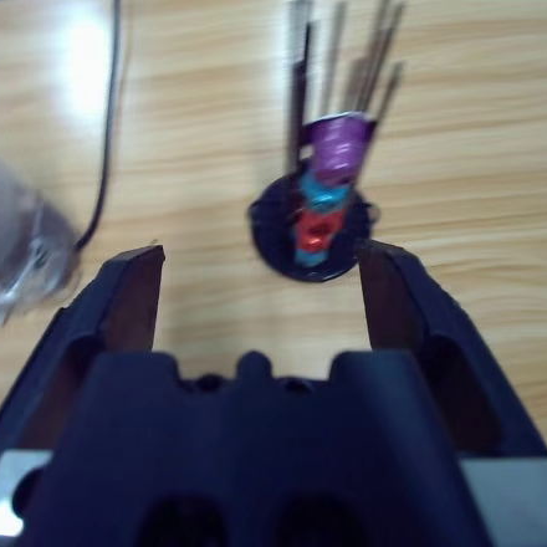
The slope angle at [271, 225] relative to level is 9 deg.
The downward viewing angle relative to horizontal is 74 deg.
